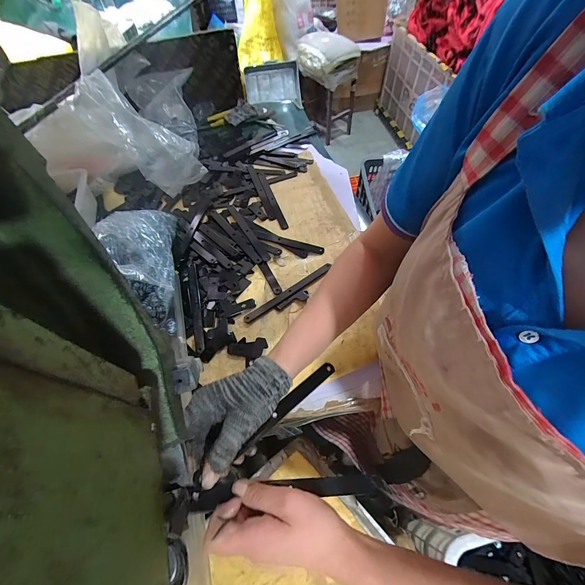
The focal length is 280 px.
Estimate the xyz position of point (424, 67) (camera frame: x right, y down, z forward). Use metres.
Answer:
(0.896, -1.537, 1.959)

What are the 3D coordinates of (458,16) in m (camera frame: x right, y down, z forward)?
(0.920, -1.537, 1.601)

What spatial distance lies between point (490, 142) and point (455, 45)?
6.915ft

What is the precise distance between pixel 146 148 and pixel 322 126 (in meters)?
1.962

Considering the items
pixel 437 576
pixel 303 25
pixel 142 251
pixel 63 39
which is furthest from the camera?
pixel 303 25

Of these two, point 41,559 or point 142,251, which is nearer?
point 41,559

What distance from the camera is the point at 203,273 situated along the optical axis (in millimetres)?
579

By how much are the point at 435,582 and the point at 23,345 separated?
339 millimetres

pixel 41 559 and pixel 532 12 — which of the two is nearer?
pixel 41 559

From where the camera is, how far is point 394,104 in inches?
91.46

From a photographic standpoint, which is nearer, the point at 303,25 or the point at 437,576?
the point at 437,576

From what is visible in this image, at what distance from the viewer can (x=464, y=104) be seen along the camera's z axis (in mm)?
209

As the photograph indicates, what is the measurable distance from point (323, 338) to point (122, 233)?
38.1 centimetres

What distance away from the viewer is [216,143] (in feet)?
2.777

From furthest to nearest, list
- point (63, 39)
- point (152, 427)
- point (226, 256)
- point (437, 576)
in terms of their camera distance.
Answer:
point (63, 39)
point (226, 256)
point (437, 576)
point (152, 427)

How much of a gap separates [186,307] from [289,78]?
2430 mm

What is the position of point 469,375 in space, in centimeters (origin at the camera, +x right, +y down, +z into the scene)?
(11.3, 5.3, 18.4)

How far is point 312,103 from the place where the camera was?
92.95 inches

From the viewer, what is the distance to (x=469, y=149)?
203mm

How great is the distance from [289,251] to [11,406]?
54.5 cm

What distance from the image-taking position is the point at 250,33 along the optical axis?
2.199 metres

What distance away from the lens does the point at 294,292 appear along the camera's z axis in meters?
0.539

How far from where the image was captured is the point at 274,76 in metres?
2.266
